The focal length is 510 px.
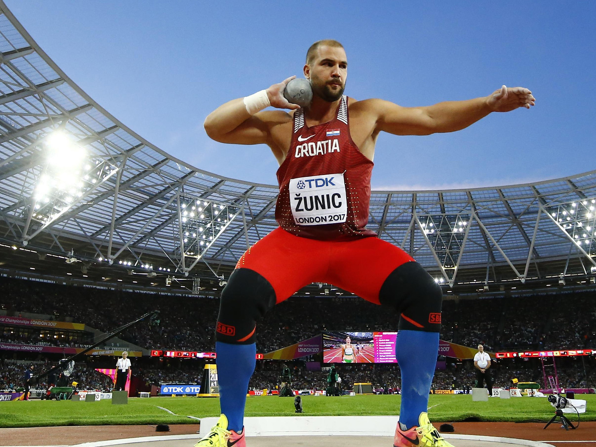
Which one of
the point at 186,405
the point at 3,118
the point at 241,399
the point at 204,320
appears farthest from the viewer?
the point at 204,320

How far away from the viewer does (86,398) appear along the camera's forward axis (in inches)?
763

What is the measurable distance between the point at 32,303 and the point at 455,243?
95.5 ft

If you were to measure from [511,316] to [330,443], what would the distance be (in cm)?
4232

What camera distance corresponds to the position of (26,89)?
59.8 feet

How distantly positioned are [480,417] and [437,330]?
3712 millimetres

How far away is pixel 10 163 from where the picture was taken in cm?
2182

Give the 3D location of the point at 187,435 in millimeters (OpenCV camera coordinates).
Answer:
(-883, 1708, 4163)

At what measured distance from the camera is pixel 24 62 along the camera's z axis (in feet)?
57.0

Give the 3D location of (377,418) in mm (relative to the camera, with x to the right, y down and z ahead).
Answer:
(700, 1715, 4454)

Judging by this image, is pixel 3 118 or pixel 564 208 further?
pixel 564 208

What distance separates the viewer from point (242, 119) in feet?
10.0

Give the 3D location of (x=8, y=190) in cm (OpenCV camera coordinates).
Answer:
(-1324, -151, 2417)

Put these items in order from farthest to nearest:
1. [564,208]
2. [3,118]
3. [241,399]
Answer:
1. [564,208]
2. [3,118]
3. [241,399]

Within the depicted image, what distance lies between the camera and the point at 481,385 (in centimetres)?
1610

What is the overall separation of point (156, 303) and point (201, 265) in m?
7.95

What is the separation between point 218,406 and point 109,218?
19.6m

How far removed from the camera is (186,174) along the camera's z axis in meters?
25.5

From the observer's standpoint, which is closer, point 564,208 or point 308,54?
point 308,54

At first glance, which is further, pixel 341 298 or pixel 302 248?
pixel 341 298

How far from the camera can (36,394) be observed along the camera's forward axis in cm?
2261

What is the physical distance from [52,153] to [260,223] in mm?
13295

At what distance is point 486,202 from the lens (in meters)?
28.4
